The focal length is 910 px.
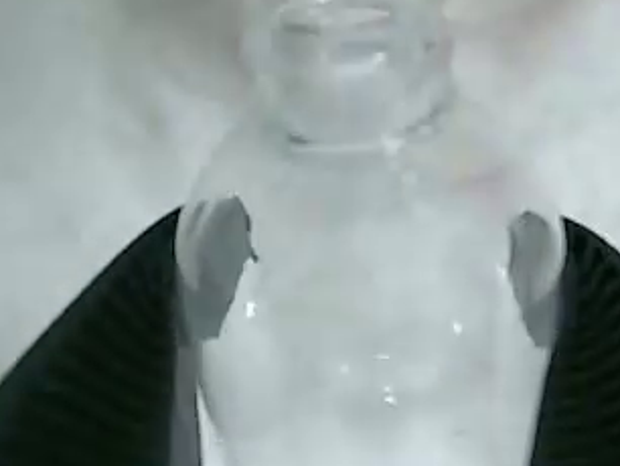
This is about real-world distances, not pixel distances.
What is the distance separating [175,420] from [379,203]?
0.057m

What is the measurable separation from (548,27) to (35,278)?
9.3 centimetres

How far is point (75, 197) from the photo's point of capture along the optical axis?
15.1 centimetres

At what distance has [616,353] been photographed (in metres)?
0.103

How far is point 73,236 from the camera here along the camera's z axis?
15.4cm

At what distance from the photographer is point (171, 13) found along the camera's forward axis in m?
0.136

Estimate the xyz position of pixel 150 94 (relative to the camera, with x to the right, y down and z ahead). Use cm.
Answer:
(-2.4, -2.1, 14.2)

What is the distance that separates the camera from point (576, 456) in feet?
0.302

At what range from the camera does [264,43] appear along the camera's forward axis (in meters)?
0.137

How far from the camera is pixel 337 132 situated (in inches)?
5.59

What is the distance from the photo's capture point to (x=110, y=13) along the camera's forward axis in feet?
0.447

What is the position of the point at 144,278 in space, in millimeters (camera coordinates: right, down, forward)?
(-21, 6, 120)

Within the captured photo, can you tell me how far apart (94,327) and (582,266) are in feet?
0.202

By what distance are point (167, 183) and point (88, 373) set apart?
5.2 centimetres

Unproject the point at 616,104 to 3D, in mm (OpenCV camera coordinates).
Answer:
(48, -20, 140)

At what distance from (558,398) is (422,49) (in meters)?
0.060

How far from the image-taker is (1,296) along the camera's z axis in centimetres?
16.0
